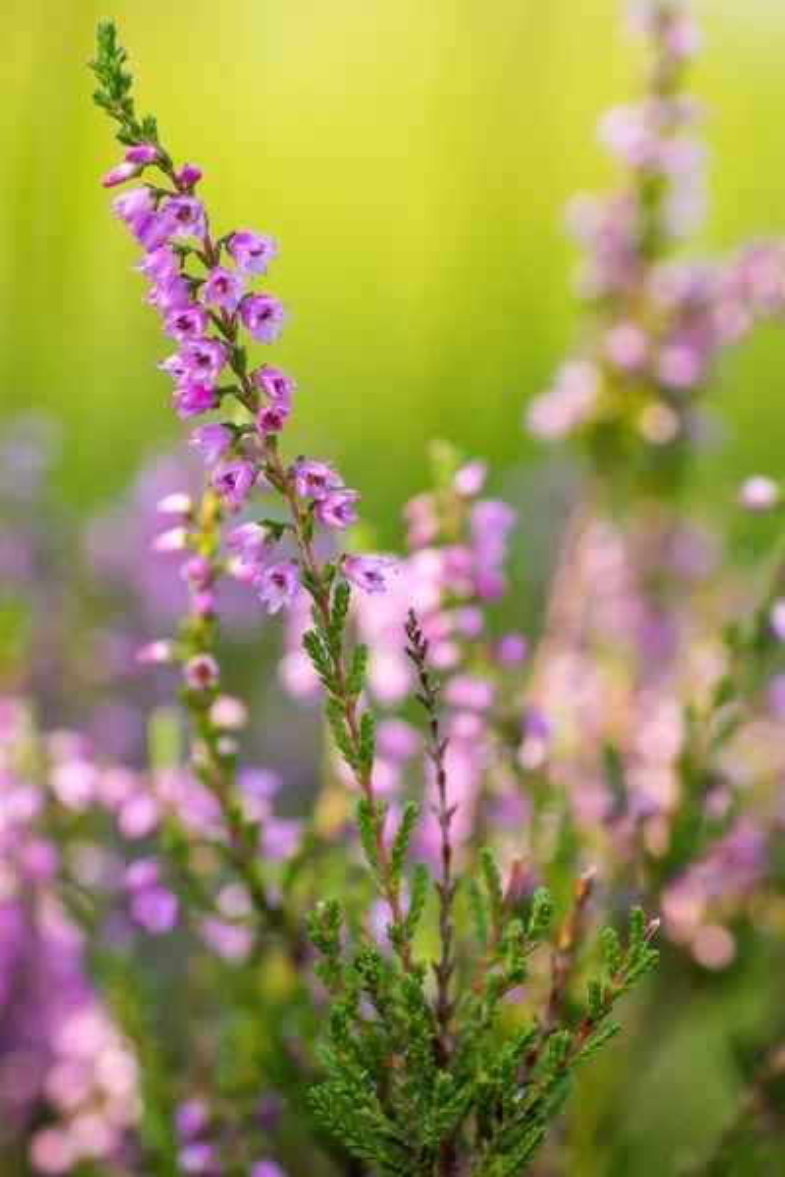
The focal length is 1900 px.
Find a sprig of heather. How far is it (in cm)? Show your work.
Position in the image: (232, 438)
Opposite edges: (106, 22), (405, 964)
Span in pixels = √((405 − 106)² + (964 − 22)²) = 988 px
True span ≈ 9.0 cm
Depth = focal length × true span / span in pixels = 1900 × 9.0 / 988 = 17.3 cm
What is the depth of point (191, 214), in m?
0.171
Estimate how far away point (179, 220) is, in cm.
17.2
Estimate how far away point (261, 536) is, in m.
0.179
